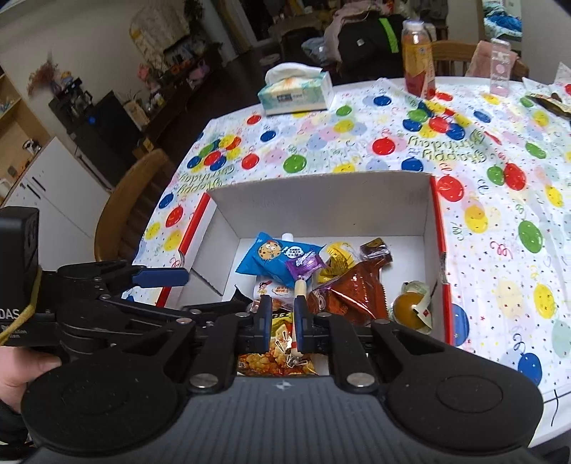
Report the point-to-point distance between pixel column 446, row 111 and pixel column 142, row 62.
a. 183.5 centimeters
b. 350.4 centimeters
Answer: b
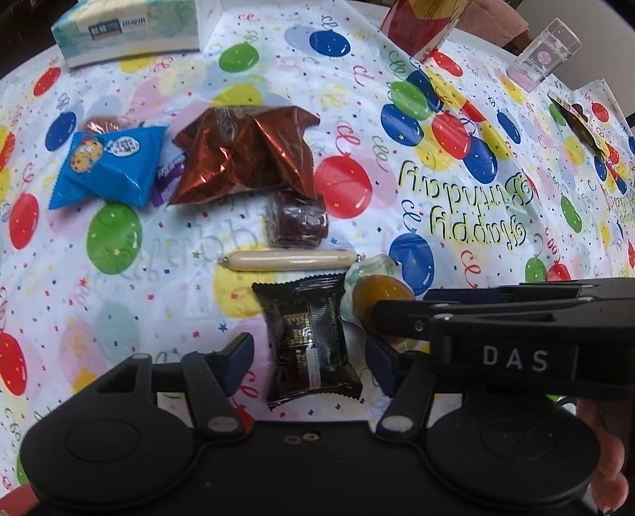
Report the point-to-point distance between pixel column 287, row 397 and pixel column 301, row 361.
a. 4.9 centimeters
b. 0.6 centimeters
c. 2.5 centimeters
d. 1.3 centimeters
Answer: c
